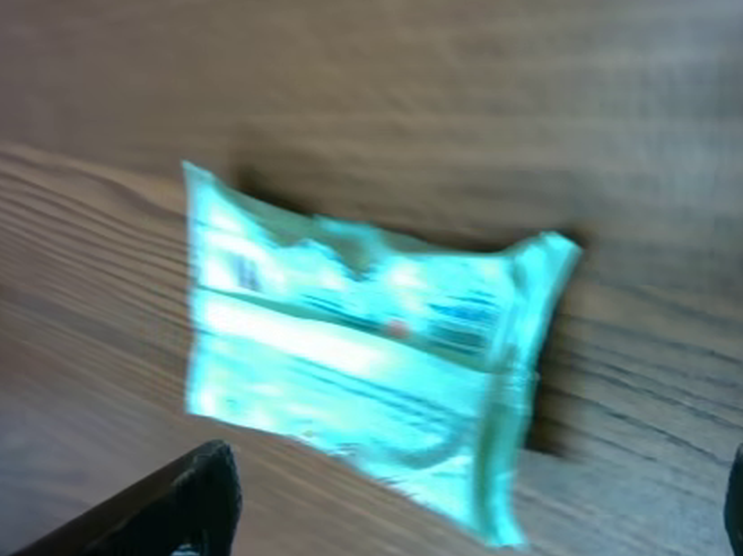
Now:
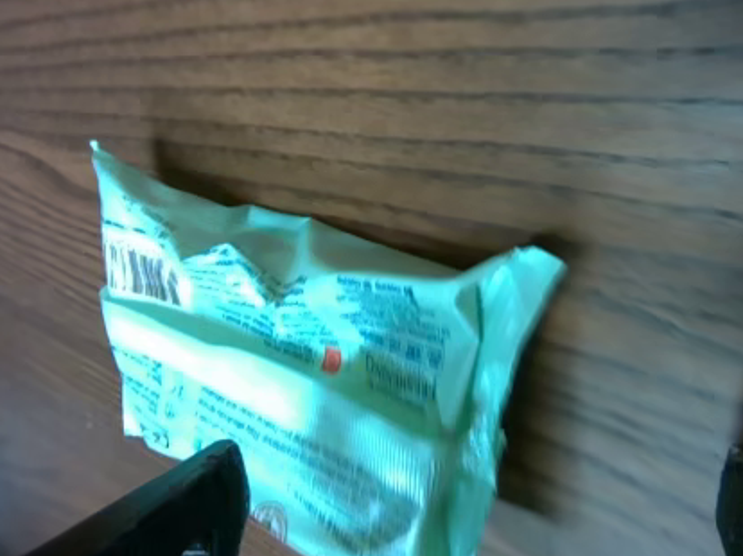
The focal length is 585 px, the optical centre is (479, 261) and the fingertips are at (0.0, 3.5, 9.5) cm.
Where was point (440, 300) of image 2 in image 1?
[490, 270]
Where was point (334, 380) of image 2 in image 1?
[402, 340]
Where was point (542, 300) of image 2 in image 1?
[564, 274]
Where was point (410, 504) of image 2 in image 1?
[466, 425]
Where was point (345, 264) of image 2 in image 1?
[411, 250]
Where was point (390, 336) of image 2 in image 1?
[445, 304]
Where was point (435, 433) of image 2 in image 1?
[486, 371]
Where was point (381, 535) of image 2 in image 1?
[444, 450]
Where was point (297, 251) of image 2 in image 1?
[367, 248]
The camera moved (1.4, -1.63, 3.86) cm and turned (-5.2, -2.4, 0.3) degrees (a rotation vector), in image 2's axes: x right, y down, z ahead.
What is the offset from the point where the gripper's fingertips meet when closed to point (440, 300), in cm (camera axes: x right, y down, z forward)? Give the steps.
In image 1: (490, 270)
Lens distortion: small
Without the rotation = (490, 270) rotated by (5.2, 2.4, -0.3) degrees = (515, 217)
Disparity in y = 217 - 300 = -83 px
Pixels from centre = 217 - 261 = -44 px
Depth = (focal length × move down - pixels from centre × move ahead) / disparity = (585 × (-1.63) - (-44) × 3.86) / (-83) = (-953.55 - (-169.84)) / (-83) = -783.71 / (-83) = 9.4 cm
Right of the camera = (x - centre x) × depth / focal length = (440 - 479) × 9.4 / 585 = -0.6 cm
Down from the camera = (y - centre y) × depth / focal length = (300 - 261) × 9.4 / 585 = 0.6 cm
From the fingertips = (right, down, depth) - fingertips = (-0.6, 0.6, 9.4) - (0.0, 3.5, 9.5) = (-0.6, -2.9, -0.1) cm
Between the fingers? no
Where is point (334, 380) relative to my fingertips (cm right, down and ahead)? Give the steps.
In image 1: (402, 340)
Lens distortion: small
Without the rotation = (402, 340) rotated by (5.2, 2.4, -0.3) degrees = (428, 287)
Disparity in x = 428 - 334 = 94 px
Pixels from centre = 428 - 479 = -51 px
Depth = (focal length × move right - pixels from centre × move ahead) / disparity = (585 × 1.4 - (-51) × 3.86) / 94 = (819 - (-196.86)) / 94 = 1015.86 / 94 = 10.8 cm
Right of the camera = (x - centre x) × depth / focal length = (334 - 479) × 10.8 / 585 = -2.7 cm
Down from the camera = (y - centre y) × depth / focal length = (380 - 261) × 10.8 / 585 = 2.2 cm
From the fingertips = (right, down, depth) - fingertips = (-2.7, 2.2, 10.8) - (0.0, 3.5, 9.5) = (-2.7, -1.3, 1.3) cm
Between the fingers? no
